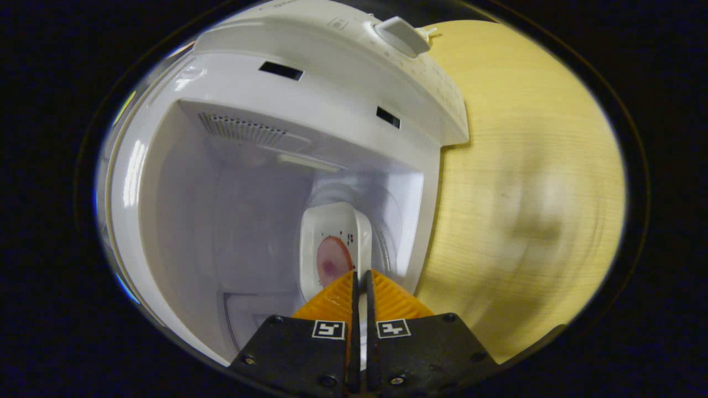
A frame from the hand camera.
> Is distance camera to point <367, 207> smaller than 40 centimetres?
yes
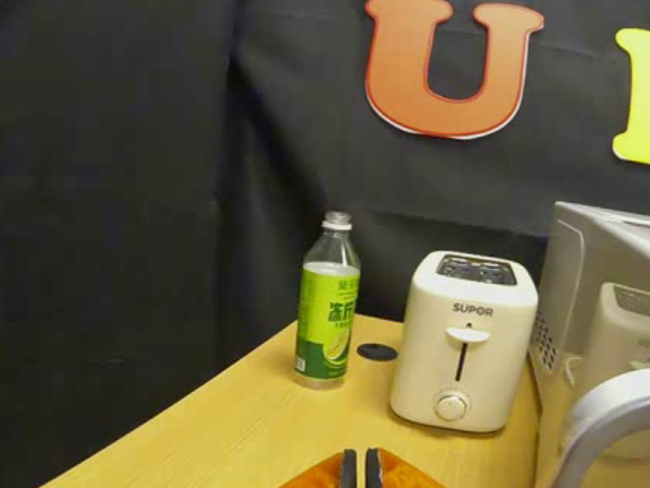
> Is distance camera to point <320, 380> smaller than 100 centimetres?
yes
